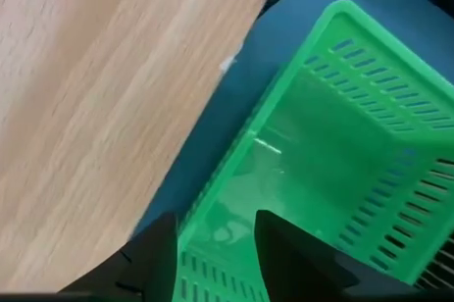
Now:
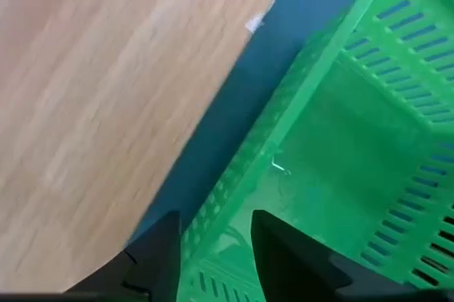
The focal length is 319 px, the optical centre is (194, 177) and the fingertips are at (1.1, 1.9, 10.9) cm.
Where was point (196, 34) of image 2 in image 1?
[182, 74]
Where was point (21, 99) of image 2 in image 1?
[52, 129]
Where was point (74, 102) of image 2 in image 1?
[92, 128]
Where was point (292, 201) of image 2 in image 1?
[273, 199]
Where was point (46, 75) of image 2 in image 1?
[71, 110]
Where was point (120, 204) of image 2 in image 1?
[126, 205]
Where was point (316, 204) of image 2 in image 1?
[292, 202]
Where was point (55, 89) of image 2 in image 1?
[77, 120]
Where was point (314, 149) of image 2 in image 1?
[289, 156]
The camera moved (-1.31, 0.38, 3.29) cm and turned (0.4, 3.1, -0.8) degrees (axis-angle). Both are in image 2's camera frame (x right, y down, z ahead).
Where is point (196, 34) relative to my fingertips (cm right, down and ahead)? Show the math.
In image 1: (182, 74)
Lens distortion: small
With the camera's turn undone = (182, 74) rotated by (-0.4, -3.1, 0.8) degrees = (166, 76)
Disparity in y = 76 - 34 = 42 px
Pixels from centre = 76 - 177 = -101 px
Depth = (focal length * move down - pixels from centre * move ahead) / disparity = (319 * 0.38 - (-101) * 3.29) / 42 = (121.22 - (-332.29)) / 42 = 453.51 / 42 = 10.8 cm
Right of the camera = (x - centre x) * depth / focal length = (196 - 194) * 10.8 / 319 = 0.1 cm
Down from the camera = (y - centre y) * depth / focal length = (34 - 177) * 10.8 / 319 = -4.8 cm
Offset = (right, down, depth) - fingertips = (0.1, -4.8, 10.8) - (1.1, 1.9, 10.9) = (-1.0, -6.7, -0.1) cm
If I closed now, would that point be between the fingertips? no
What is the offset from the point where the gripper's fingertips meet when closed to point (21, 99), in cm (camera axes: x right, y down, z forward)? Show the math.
In image 1: (52, 129)
Lens distortion: small
With the camera's turn undone = (52, 129) rotated by (-0.4, -3.1, 0.8) degrees = (32, 128)
Disparity in y = 128 - 99 = 29 px
Pixels from centre = 128 - 177 = -49 px
Depth = (focal length * move down - pixels from centre * move ahead) / disparity = (319 * 0.38 - (-49) * 3.29) / 29 = (121.22 - (-161.21)) / 29 = 282.43 / 29 = 9.7 cm
Right of the camera = (x - centre x) * depth / focal length = (21 - 194) * 9.7 / 319 = -5.3 cm
Down from the camera = (y - centre y) * depth / focal length = (99 - 177) * 9.7 / 319 = -2.4 cm
Offset = (right, down, depth) - fingertips = (-5.3, -2.4, 9.7) - (1.1, 1.9, 10.9) = (-6.4, -4.3, -1.2) cm
If I closed now, would that point be between the fingertips? no
